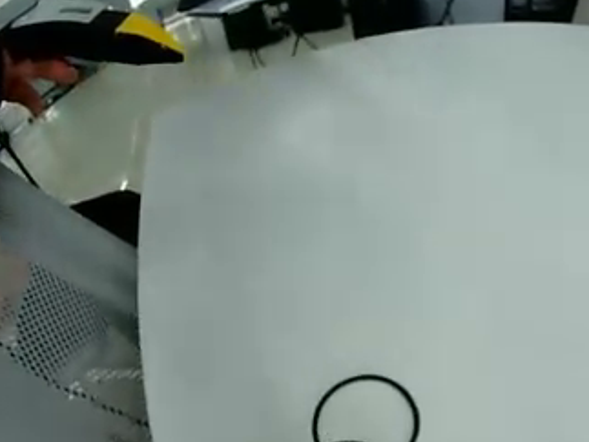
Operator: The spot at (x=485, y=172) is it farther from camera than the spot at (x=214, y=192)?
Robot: Nope
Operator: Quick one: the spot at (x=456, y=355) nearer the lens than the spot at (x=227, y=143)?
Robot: Yep
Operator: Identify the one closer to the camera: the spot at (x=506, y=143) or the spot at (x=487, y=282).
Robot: The spot at (x=487, y=282)
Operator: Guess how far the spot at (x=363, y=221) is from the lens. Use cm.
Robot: Approx. 22.3 centimetres
